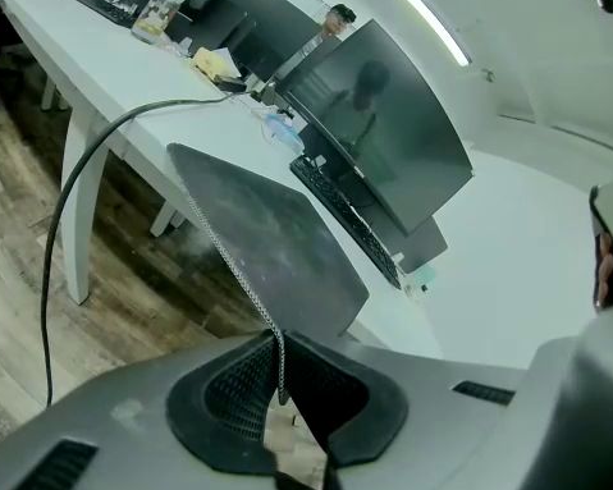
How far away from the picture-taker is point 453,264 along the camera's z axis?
138.4cm

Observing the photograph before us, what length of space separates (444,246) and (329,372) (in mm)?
961

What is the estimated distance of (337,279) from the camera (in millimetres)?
202

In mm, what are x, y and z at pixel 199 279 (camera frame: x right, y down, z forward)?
(-535, 182, 870)

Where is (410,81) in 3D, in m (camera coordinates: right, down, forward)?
(0.317, -0.458, 0.425)

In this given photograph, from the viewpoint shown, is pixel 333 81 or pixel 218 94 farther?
pixel 333 81

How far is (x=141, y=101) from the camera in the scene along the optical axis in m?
0.120

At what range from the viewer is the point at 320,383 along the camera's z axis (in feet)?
0.265

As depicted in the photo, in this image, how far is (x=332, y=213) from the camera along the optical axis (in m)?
0.424

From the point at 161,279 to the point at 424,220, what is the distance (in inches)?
42.97

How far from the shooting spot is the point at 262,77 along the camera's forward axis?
0.641 m

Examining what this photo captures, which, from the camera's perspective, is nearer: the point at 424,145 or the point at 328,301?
the point at 328,301

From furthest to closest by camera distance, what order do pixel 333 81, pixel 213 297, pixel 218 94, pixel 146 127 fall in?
pixel 213 297 → pixel 333 81 → pixel 218 94 → pixel 146 127

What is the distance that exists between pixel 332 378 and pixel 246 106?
63.2 centimetres

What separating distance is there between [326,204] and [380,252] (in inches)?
8.63

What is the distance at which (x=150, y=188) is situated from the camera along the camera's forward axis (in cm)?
88.2

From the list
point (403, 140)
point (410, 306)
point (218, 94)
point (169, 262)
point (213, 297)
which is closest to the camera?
point (218, 94)

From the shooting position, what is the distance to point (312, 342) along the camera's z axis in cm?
9.3

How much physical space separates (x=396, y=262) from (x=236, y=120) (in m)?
0.822

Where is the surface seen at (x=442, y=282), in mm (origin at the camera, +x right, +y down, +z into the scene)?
(1078, 299, 1407)

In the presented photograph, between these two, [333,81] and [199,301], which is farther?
[199,301]

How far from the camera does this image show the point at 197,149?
0.157 metres

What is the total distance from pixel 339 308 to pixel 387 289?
1.034 ft
